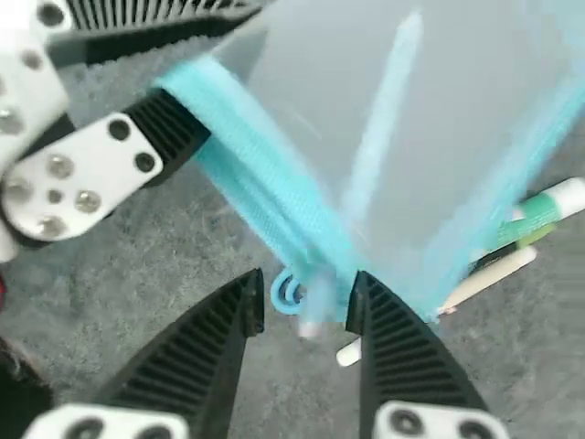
What's the distance to the spot at <424, 131> from the camera position in meters? No need to be exact.
0.24
The spot at <234, 422>: more than 0.2 m from the lens or not?
yep
distance from camera to the spot at <235, 26> in meters? No need to be exact.
0.17
